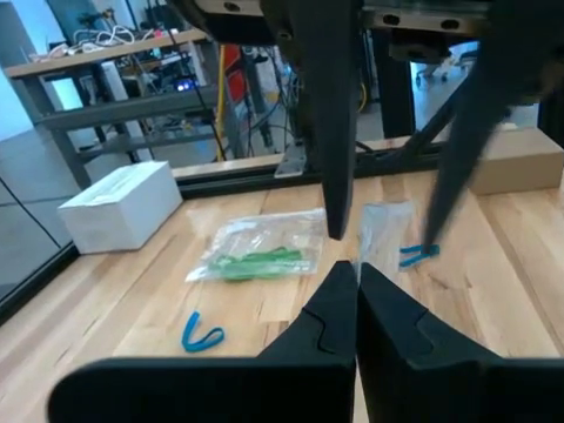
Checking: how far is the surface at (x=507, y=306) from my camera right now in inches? 12.6 inches
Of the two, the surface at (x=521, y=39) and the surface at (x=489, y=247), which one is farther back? the surface at (x=489, y=247)
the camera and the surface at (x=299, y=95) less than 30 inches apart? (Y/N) Y
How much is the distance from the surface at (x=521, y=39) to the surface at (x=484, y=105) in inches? 0.8 inches
